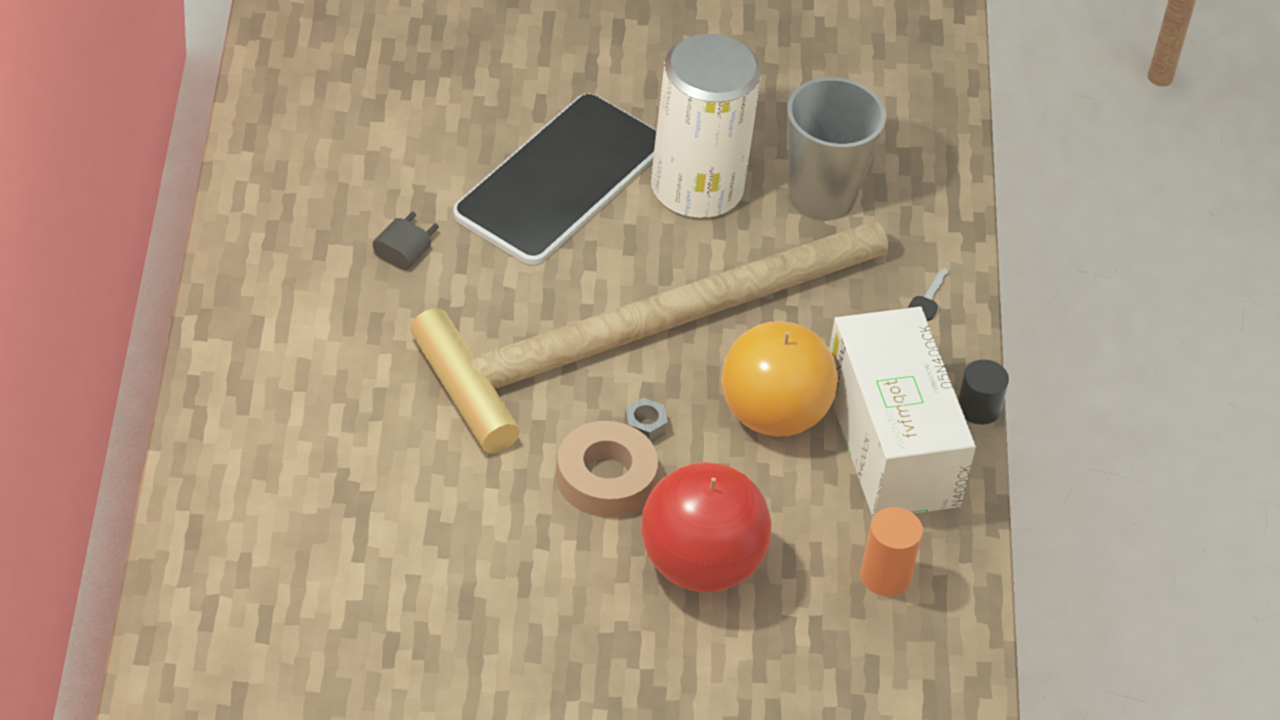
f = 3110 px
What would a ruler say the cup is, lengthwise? Somewhere around 0.3 feet.
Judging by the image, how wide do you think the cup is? I'd estimate 0.2 feet.
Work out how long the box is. It comes to about 0.5 feet.
